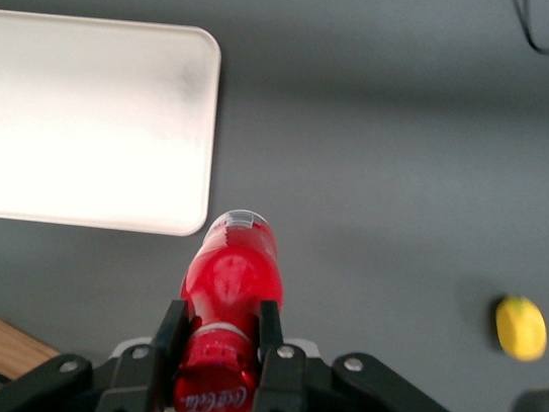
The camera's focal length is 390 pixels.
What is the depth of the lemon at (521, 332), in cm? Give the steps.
Physical span ≈ 8.5 cm
Edges: (516, 297), (526, 362)
Span in pixels = √((526 − 516)² + (362 − 297)²) = 66 px
Distance = focal length × physical span ÷ span in pixels = 390 × 8.5 ÷ 66 = 50.2 cm
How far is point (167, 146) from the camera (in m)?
0.514
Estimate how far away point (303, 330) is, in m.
0.541
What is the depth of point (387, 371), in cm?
10.0
